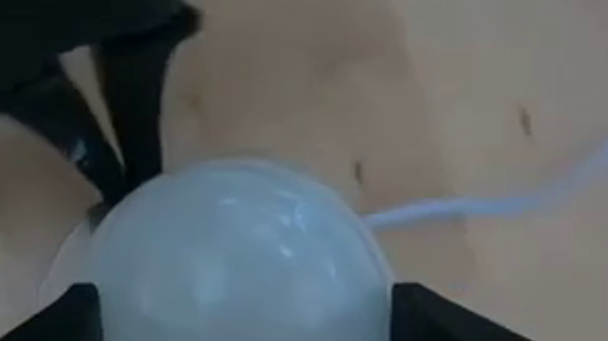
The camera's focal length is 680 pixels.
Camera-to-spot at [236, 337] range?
approx. 10.8 cm
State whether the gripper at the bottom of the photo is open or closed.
The gripper is open, with its two dark fingertips well apart.
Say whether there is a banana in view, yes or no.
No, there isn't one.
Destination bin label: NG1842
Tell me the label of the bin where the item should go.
The item should go in the bin labelled NG1842.
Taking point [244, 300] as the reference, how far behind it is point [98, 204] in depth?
approx. 12.9 cm
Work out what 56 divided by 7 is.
56 divided by 7 is 8.
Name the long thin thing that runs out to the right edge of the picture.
It looks like a white cord or cable.
